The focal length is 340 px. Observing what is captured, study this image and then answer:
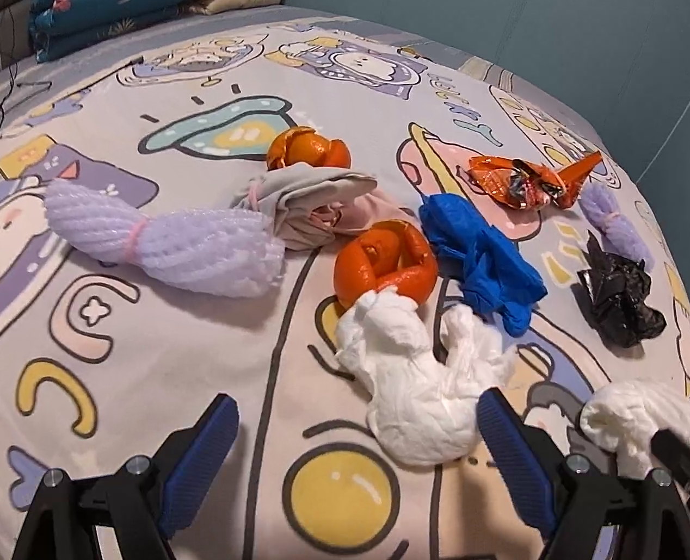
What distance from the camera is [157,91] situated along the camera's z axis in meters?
0.33

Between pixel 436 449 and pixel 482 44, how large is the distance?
1.67 meters

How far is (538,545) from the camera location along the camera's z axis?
9.9 cm

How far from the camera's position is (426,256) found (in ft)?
0.57

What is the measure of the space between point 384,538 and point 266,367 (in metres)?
0.09

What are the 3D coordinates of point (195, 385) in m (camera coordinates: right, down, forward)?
(-0.065, 0.045, 0.130)

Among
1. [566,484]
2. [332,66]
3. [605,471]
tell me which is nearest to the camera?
[566,484]

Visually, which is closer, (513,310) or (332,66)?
(513,310)

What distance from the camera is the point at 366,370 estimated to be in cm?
12.6

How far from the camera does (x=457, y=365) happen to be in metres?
0.12

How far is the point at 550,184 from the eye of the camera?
0.869 ft

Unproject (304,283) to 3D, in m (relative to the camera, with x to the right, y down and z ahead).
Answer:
(-0.022, 0.002, 0.180)

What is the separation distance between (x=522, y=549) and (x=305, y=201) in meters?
0.21

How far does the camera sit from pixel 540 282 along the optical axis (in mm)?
194

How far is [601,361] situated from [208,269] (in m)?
0.25

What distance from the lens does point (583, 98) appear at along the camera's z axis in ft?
3.46

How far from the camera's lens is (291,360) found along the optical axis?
0.15m

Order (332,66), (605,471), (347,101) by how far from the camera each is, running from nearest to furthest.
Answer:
(605,471) < (347,101) < (332,66)

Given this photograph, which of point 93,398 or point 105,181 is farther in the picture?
point 105,181

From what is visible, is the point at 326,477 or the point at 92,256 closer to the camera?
the point at 326,477

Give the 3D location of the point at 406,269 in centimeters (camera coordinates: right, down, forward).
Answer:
(3.0, -0.5, 16.1)

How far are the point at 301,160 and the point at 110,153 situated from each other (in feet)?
0.60

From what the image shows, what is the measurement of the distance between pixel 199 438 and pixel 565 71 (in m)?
1.70
